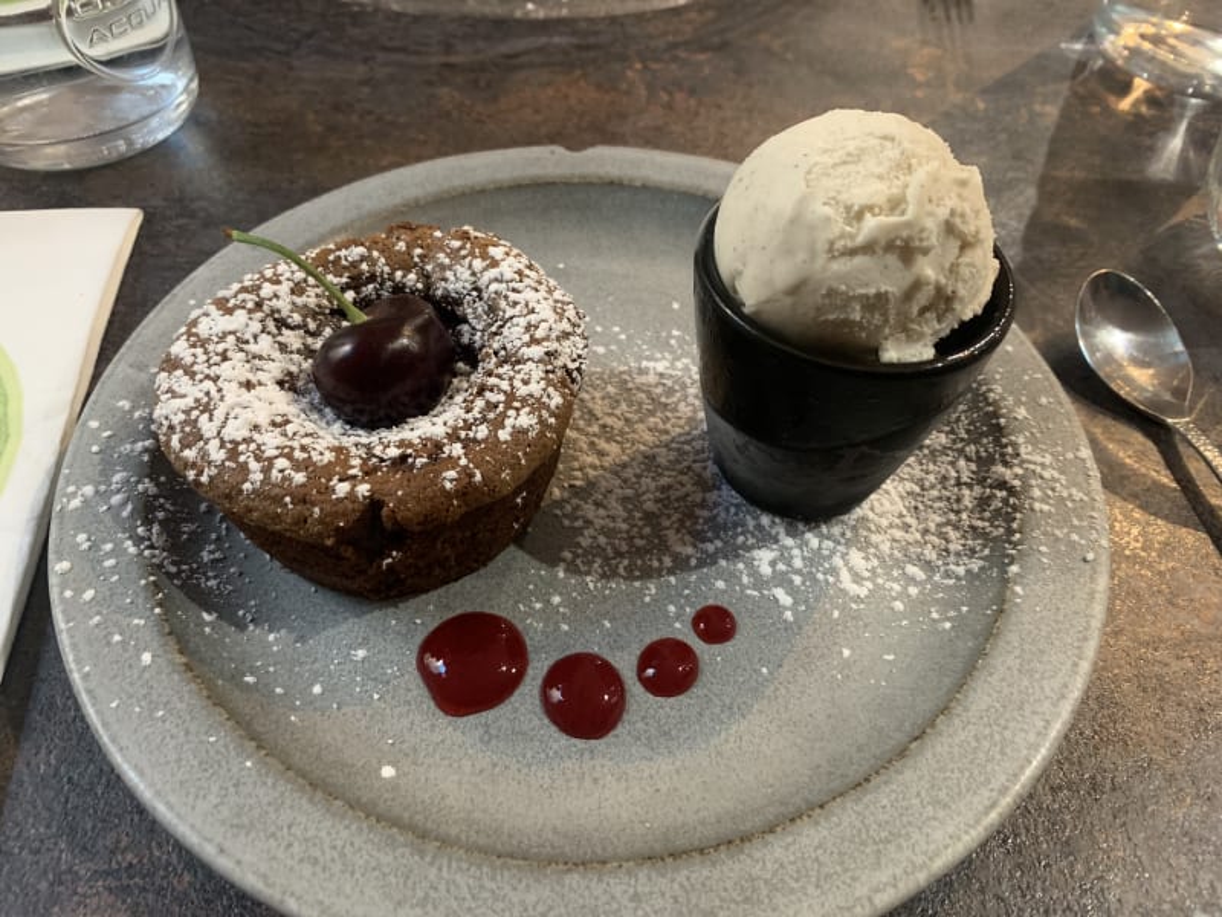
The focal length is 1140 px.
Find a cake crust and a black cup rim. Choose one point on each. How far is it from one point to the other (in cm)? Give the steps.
Cake crust: pixel (391, 468), depth ≈ 22.0 cm
Black cup rim: pixel (860, 366), depth ≈ 21.0 cm
Gap across the image ≈ 9.0 cm
Depth gap = 22.0 - 21.0 = 1.0 cm
Total distance = √(gap across the image² + depth gap²) = √(9.0² + 1.0²) = 9.1 cm
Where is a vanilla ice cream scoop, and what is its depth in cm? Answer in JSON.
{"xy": [857, 236], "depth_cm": 20.7}
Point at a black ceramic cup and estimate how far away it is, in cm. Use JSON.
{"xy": [824, 401], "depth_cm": 22.0}
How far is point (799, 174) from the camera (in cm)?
21.4
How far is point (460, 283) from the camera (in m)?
0.255
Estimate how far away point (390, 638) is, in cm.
23.3
